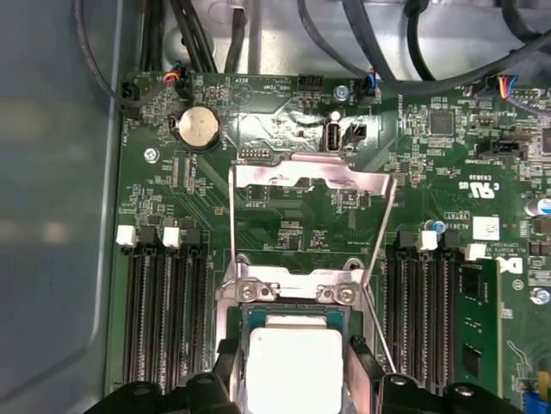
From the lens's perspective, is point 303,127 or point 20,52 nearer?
point 20,52

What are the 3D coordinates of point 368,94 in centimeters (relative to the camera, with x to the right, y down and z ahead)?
(4.5, -5.5, 16.2)

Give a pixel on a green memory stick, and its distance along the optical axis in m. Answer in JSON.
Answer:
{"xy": [479, 328], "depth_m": 0.144}

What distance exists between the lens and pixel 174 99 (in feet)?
0.568

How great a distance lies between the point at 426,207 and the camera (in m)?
0.170

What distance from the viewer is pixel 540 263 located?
0.168 metres

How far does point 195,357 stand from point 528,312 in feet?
0.539

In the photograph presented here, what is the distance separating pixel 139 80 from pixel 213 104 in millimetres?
39

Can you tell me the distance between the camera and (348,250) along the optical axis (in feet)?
0.551

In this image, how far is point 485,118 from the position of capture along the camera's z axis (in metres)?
0.174

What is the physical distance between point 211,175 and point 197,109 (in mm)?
32

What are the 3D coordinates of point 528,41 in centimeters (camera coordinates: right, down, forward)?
(12.6, -8.3, 16.7)

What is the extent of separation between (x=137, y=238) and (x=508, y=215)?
0.181 meters

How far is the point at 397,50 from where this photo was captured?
7.46 inches

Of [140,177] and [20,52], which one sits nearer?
[20,52]

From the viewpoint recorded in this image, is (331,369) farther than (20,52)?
Yes

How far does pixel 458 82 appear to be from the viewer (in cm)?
16.7

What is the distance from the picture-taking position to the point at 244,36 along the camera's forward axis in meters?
0.191
